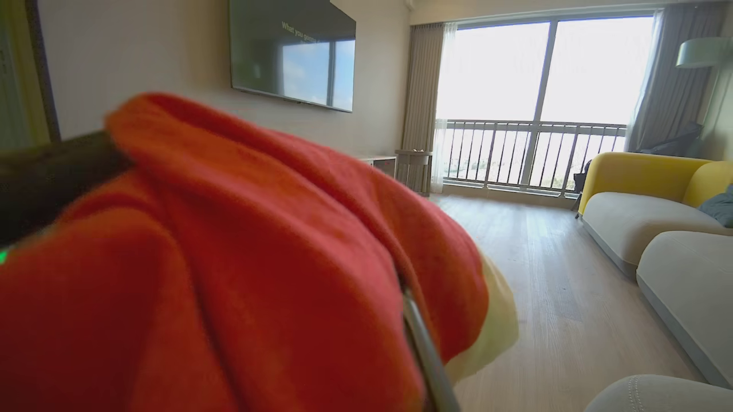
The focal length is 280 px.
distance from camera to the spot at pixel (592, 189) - 87 inches.
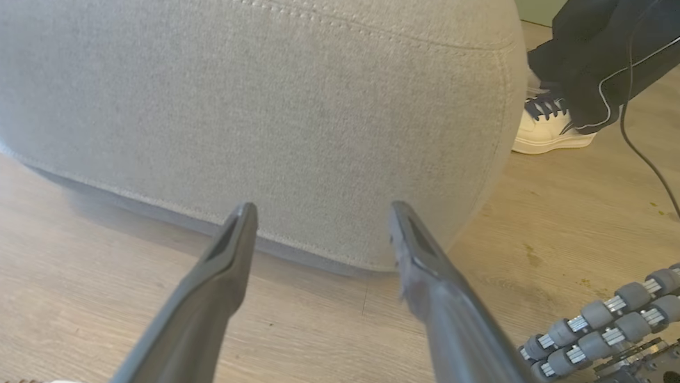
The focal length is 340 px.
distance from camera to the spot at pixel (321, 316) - 17 inches.
